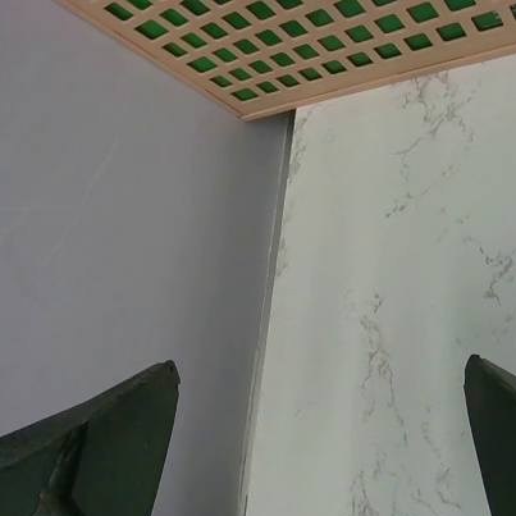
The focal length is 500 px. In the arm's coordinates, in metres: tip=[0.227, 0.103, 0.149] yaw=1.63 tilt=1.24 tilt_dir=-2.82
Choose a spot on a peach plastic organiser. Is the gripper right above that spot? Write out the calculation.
Peach plastic organiser: pixel (261, 56)
Going straight down, the gripper lands at: (491, 402)
Offset right in the image: about -0.109 m
Offset up in the image: about 0.229 m
Image right, in the arm's axes = (cos(yaw), sin(yaw)) = (cos(1.63), sin(1.63)) = (-0.059, 0.998)
Image up, in the arm's axes = (-sin(yaw), cos(yaw)) = (-0.998, -0.059)
Move = offset right * image right + offset up * image up = -0.109 * (-0.059, 0.998) + 0.229 * (-0.998, -0.059) = (-0.222, -0.122) m
Goal = tip + move = (0.227, 0.103) + (-0.222, -0.122) = (0.005, -0.019) m
Length of the move = sqrt((-0.222)^2 + (-0.122)^2) = 0.253 m
Lined up (within 0.02 m)? 0.253 >= 0.02, so no
